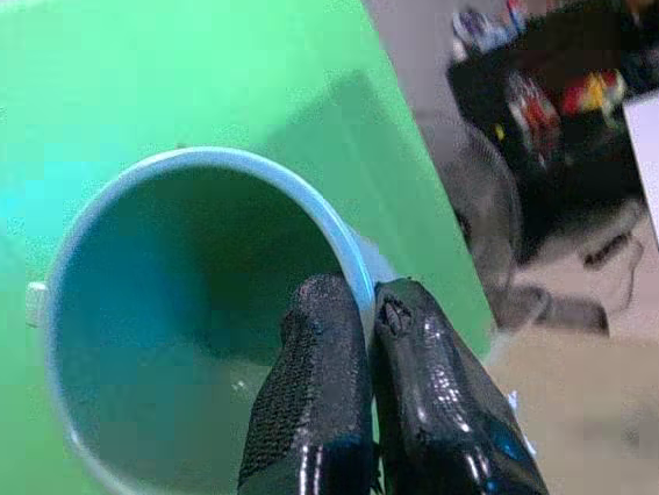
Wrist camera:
[request] How far does point 324,35 lie from the point of view of this shot? [meters] Return JSON.
[reply] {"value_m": 0.444}
[request] Tell me the distance from the viewpoint to the mug located at 172,335. [meters] Return JSON.
[reply] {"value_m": 0.146}
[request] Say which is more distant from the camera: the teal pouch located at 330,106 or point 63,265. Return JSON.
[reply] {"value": null}
